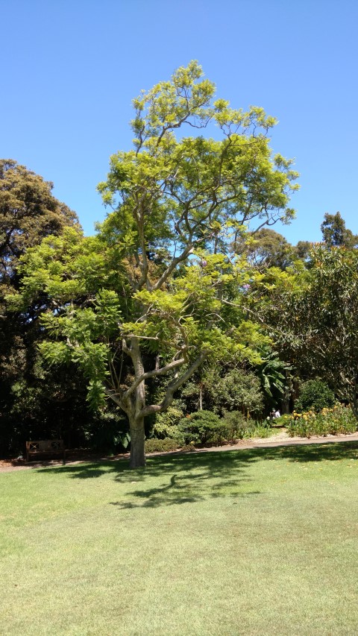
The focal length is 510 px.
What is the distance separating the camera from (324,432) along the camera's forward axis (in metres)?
21.4

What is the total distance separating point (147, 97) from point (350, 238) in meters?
26.8

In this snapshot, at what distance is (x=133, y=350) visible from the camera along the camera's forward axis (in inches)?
626

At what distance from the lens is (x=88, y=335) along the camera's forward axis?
14.3 metres

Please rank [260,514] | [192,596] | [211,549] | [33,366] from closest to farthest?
1. [192,596]
2. [211,549]
3. [260,514]
4. [33,366]

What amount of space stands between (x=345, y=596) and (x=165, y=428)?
16.8 metres

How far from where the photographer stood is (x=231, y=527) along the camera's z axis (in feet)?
24.3

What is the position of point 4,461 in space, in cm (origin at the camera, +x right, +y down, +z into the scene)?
(-686, 564, 2005)

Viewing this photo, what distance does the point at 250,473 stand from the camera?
1279 centimetres

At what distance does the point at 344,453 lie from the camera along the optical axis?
15547 millimetres

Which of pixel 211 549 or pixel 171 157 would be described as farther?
pixel 171 157

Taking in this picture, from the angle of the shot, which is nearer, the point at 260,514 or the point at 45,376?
the point at 260,514

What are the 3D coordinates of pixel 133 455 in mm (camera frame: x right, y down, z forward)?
(-1386, 4216, 15633)

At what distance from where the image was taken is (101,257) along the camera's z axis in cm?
1566

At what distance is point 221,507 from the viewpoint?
893cm

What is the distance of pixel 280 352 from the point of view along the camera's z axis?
1648cm

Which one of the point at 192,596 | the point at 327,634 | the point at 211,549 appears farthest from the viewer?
the point at 211,549

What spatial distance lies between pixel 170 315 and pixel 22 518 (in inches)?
227

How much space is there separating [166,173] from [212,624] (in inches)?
500

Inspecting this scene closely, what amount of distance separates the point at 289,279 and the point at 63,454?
10334 millimetres

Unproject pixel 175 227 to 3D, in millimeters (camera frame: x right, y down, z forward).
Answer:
(-114, -3076, 17344)

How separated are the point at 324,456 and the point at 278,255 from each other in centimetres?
2221

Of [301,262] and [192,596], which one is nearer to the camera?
[192,596]
